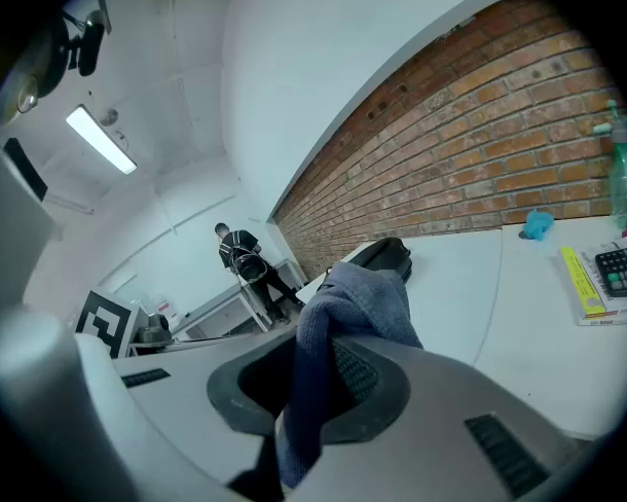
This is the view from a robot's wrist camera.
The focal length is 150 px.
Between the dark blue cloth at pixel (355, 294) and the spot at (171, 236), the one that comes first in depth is the dark blue cloth at pixel (355, 294).
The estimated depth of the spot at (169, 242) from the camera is 2.08 m.
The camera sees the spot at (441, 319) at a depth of 0.28 m.
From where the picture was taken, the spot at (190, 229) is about 2.25 m away.
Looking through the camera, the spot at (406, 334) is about 0.09 m away.
